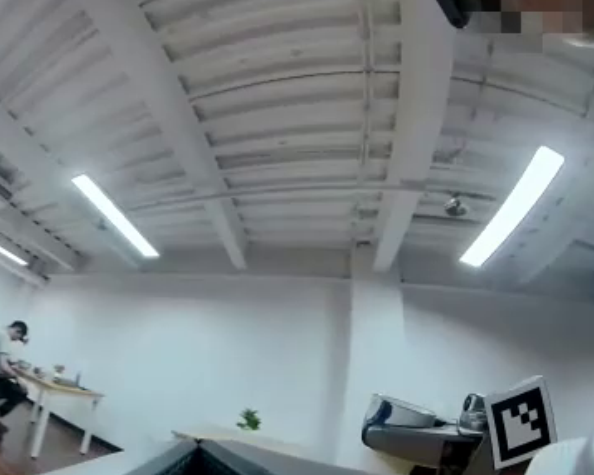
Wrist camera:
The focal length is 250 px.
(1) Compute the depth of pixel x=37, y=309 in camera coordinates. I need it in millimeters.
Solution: Estimated at 2923mm.
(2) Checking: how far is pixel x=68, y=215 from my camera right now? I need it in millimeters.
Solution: I'd say 2646mm.
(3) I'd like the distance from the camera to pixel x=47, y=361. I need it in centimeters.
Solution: Pixel x=47, y=361 sits about 234.1cm away.
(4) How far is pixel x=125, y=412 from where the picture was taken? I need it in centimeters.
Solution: Somewhere near 204.8cm.
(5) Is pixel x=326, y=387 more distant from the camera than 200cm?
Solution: yes
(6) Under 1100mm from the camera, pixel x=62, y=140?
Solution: no
